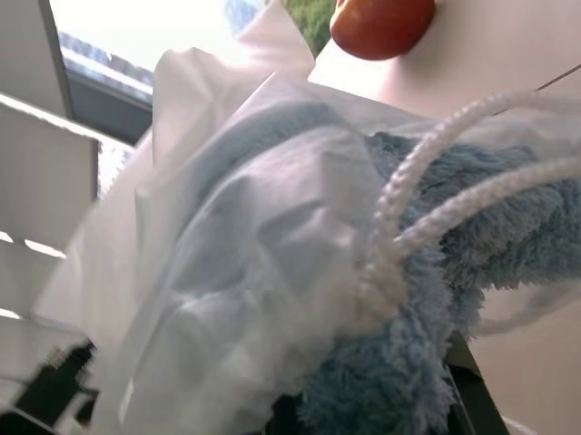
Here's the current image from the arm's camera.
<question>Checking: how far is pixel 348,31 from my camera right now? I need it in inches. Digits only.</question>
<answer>12.9</answer>
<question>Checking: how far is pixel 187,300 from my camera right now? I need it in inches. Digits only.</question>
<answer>2.9</answer>
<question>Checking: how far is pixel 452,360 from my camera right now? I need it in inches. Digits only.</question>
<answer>2.4</answer>
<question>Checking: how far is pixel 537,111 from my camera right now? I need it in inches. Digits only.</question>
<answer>5.4</answer>
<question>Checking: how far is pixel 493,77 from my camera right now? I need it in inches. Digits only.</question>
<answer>8.8</answer>
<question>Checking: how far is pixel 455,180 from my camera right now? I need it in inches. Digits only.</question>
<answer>2.7</answer>
